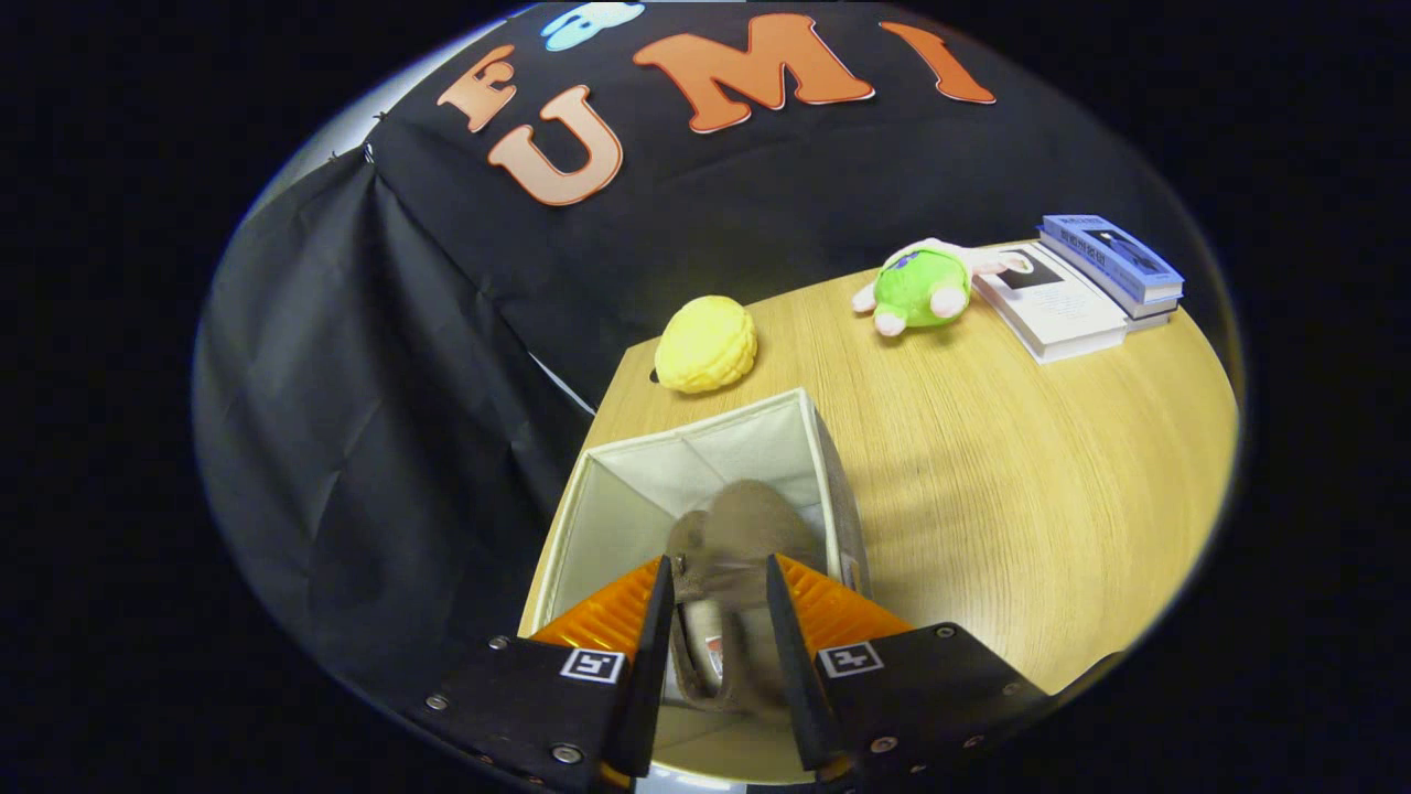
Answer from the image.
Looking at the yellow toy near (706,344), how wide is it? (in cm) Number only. 14.7
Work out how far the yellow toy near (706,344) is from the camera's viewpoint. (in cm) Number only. 48.6
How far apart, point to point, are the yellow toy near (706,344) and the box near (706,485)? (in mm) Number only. 257
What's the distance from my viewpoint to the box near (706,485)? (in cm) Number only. 29.8
